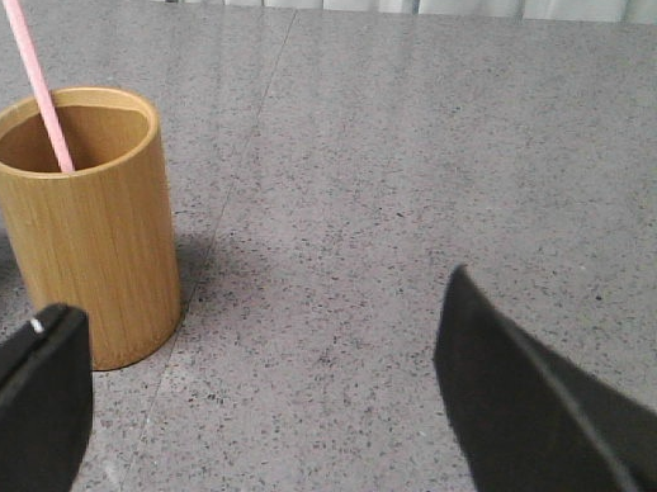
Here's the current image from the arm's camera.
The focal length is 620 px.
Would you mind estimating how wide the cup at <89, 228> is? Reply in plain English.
I'd estimate 7.7 centimetres.

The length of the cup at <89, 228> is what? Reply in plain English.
My estimate is 14.9 centimetres.

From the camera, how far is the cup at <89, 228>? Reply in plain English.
Estimated at 28.3 centimetres.

